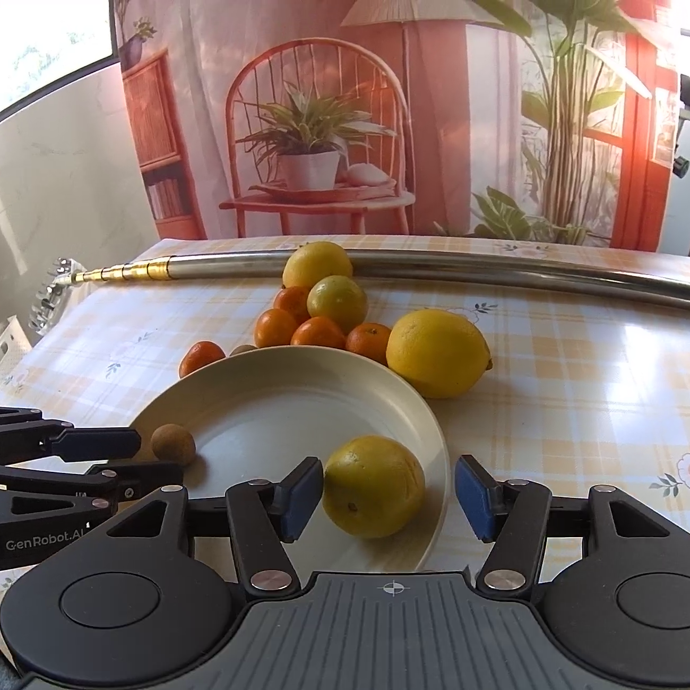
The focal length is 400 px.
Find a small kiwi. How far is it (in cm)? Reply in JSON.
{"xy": [172, 441], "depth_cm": 20.8}
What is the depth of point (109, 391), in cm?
28.2
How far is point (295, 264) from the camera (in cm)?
32.8
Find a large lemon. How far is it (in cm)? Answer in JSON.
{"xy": [311, 262], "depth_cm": 32.3}
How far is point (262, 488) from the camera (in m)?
0.097
